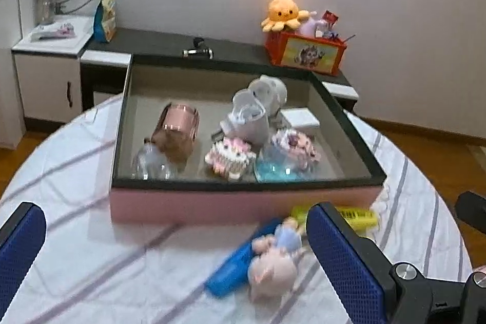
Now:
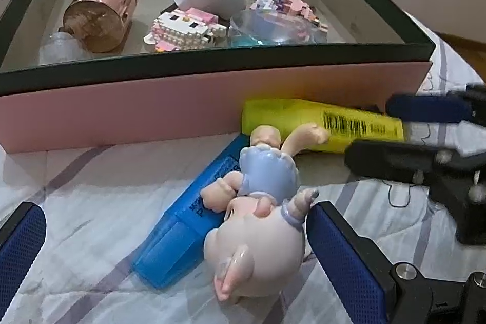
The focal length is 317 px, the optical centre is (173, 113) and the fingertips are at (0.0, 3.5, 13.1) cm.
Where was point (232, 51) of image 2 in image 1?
[263, 184]
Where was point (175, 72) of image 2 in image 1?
[229, 190]
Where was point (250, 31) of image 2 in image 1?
[270, 158]
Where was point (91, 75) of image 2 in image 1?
[178, 187]
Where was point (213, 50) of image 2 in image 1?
[252, 181]
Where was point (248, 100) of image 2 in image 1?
[271, 209]
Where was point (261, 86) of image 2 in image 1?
[279, 201]
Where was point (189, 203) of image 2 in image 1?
[237, 259]
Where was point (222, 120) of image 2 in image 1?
[252, 217]
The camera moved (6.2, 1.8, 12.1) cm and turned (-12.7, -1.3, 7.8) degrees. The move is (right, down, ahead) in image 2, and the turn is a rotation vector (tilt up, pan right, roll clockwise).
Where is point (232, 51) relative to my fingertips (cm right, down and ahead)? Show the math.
Same point in image 1: (263, 184)
Lens distortion: too large to triangulate
Estimated depth: about 14.0 cm
Right of the camera = (x - centre x) * depth / focal length = (232 - 173) * 14.0 / 317 = 2.6 cm
Down from the camera = (y - centre y) * depth / focal length = (51 - 113) * 14.0 / 317 = -2.7 cm
From the fingertips = (right, down, depth) - fingertips = (2.6, -2.7, 14.0) - (0.0, 3.5, 13.1) = (2.6, -6.2, 0.9) cm
Would the fingertips close on that exact spot? no
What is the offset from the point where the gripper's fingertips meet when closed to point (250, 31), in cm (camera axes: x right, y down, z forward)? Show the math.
Same point in image 1: (270, 158)
Lens distortion: too large to triangulate
Estimated depth: about 21.5 cm
Right of the camera: about 5.4 cm
Down from the camera: about -5.8 cm
From the fingertips = (right, down, depth) - fingertips = (5.4, -5.8, 21.5) - (0.0, 3.5, 13.1) = (5.4, -9.3, 8.4) cm
Would the fingertips close on that exact spot? no
